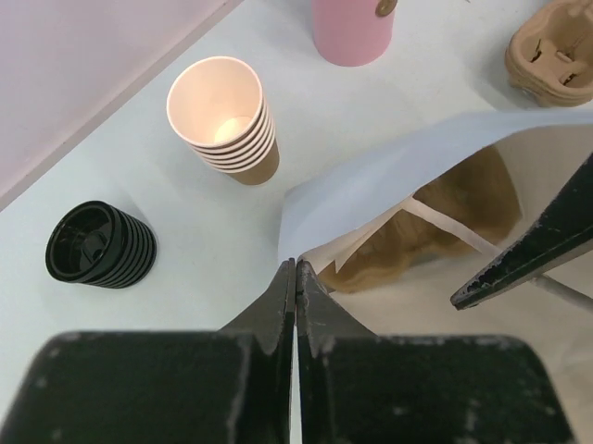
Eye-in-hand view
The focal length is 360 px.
Operator: Tell me the distance from the viewpoint to pixel <246, 71>.
Robot: about 13.0 in
Operator: What's the distance to pixel <259, 236> from the camera position?
Robot: about 17.4 in
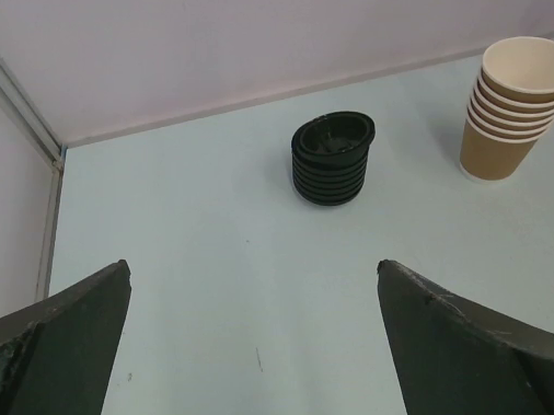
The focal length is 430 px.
Operator: Tell me the distance from the viewpoint to pixel <204, 22>.
Robot: about 22.9 in
Operator: What's the distance to pixel <255, 156> from the camera position?
Robot: about 24.0 in
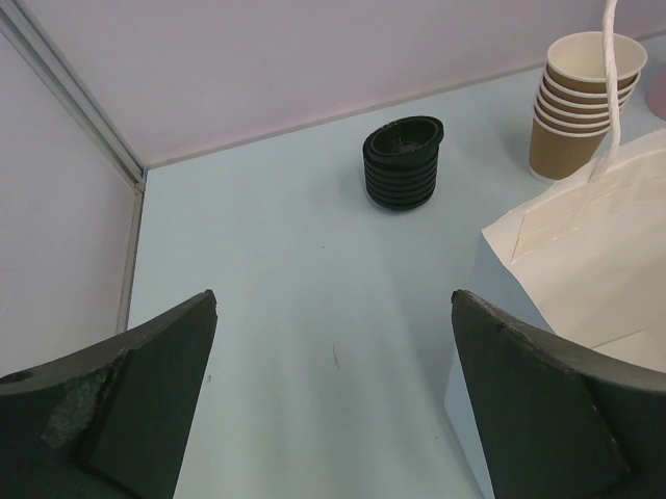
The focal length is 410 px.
Operator: Tell me the distance from the viewpoint to pixel <597, 200>.
Robot: about 8.3 in
Operator: What's the distance to pixel <498, 356> from the camera position?
Robot: about 4.2 in
